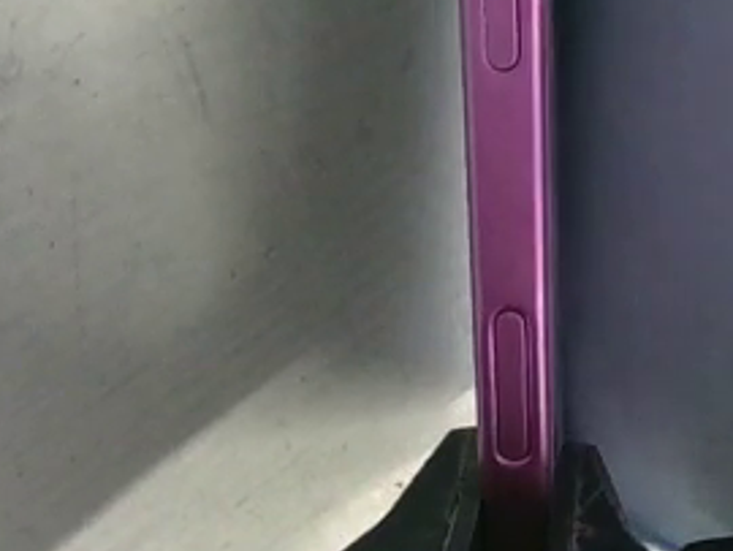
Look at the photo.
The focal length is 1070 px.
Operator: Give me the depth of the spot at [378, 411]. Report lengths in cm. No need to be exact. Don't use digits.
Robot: Eighteen centimetres.
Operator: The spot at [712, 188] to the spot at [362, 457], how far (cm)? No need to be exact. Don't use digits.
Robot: Nine centimetres.
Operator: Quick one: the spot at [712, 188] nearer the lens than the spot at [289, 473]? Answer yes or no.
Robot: Yes.
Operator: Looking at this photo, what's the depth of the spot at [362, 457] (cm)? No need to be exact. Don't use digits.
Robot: Eighteen centimetres.
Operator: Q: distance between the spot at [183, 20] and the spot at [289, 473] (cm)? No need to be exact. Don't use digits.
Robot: Seven centimetres.
